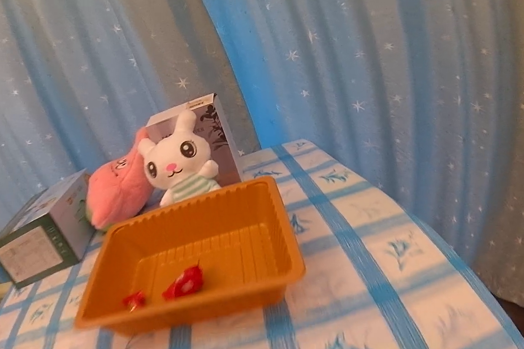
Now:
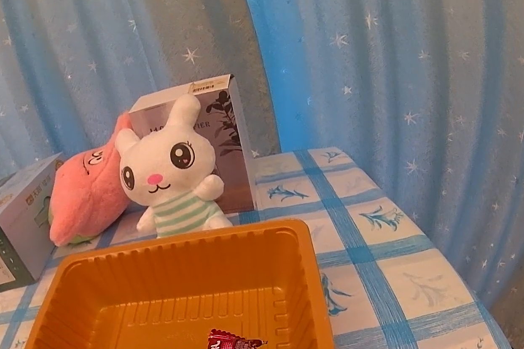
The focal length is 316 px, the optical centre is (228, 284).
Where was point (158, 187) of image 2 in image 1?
[174, 172]
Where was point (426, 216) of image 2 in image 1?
[389, 184]
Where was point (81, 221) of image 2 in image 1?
[115, 208]
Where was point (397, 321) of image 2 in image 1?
[345, 230]
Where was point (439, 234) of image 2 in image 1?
[402, 197]
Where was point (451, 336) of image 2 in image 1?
[387, 233]
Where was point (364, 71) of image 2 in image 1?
[315, 76]
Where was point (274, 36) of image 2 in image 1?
[243, 60]
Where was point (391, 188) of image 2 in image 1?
[354, 165]
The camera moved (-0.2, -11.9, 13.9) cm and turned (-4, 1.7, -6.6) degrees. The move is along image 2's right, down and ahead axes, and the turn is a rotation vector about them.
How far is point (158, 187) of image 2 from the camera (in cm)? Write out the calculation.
Match in image 1: (174, 172)
Lens distortion: too large to triangulate
Depth by eye ≈ 33.3 cm
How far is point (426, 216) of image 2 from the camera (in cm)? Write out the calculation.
Match in image 1: (389, 184)
Lens distortion: too large to triangulate
Depth by eye ≈ 58.5 cm
